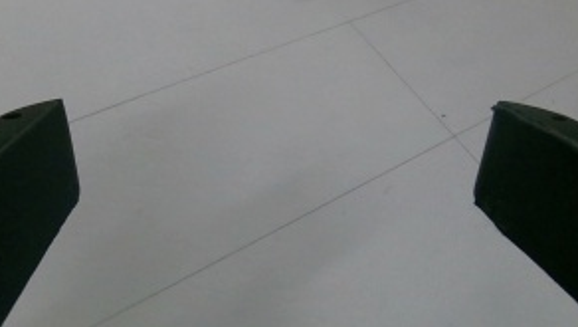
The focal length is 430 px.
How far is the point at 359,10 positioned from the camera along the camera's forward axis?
26.8 centimetres

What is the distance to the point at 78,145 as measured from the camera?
19.0cm

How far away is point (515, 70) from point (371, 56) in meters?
0.086

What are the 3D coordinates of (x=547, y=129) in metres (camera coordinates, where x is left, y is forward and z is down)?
(-0.045, 0.079, -0.006)

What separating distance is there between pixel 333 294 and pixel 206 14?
0.169 meters

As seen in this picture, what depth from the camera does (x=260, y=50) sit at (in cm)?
23.8

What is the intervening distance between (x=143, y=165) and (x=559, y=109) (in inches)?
8.88

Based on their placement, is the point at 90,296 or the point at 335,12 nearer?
the point at 90,296

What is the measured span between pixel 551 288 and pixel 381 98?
0.115 m

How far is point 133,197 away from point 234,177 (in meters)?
0.046

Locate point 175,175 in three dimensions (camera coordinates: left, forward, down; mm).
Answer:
(52, 191, 5)

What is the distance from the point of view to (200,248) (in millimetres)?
176

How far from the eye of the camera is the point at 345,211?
19.7 centimetres

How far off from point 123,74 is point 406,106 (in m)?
0.150

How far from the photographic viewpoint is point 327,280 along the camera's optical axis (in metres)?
0.179

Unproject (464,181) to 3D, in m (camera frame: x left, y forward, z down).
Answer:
(-0.084, 0.216, 0.008)

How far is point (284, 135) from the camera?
0.212 metres

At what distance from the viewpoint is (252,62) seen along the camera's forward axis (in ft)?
0.764

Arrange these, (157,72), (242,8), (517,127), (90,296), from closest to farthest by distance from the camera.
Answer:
(517,127) < (90,296) < (157,72) < (242,8)

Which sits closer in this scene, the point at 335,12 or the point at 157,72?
the point at 157,72

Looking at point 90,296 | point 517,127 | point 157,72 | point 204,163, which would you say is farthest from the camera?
point 157,72

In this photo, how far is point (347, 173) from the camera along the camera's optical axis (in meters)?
0.207

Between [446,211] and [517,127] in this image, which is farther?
[446,211]
